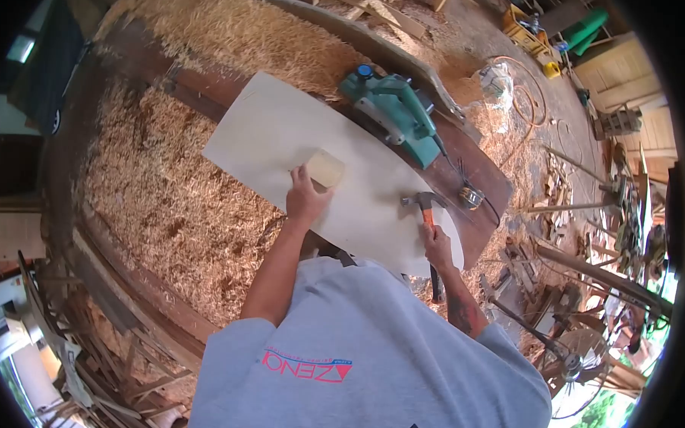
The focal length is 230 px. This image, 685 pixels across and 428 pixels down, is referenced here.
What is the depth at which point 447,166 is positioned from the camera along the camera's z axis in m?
0.63

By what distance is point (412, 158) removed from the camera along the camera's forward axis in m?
0.61

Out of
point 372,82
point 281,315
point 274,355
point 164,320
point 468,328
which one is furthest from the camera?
point 164,320

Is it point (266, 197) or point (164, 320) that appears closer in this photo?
point (266, 197)

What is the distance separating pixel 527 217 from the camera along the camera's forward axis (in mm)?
1386

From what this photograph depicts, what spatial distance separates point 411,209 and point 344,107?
0.33 metres

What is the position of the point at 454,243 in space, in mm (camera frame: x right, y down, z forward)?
(338, 86, 642)

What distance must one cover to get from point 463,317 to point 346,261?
11.91 inches

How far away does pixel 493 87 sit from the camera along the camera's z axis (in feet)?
3.79

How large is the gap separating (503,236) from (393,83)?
148.1 cm

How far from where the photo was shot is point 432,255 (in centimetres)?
55.0

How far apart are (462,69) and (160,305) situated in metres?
2.76

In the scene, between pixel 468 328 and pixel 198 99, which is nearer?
pixel 468 328

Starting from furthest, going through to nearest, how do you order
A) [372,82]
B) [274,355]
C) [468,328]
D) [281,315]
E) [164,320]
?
[164,320], [372,82], [468,328], [281,315], [274,355]

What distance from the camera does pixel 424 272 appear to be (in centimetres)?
62.8

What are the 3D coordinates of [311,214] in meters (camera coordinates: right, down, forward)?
(-0.070, 0.002, 0.525)

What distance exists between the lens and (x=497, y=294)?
1424 mm

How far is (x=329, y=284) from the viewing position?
0.43 m

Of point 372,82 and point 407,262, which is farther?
point 407,262

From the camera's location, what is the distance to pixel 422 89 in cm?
56.3

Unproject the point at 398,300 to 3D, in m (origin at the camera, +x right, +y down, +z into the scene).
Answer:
(0.085, 0.128, 0.327)

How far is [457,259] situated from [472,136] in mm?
392

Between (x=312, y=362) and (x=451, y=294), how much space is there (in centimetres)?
37.8
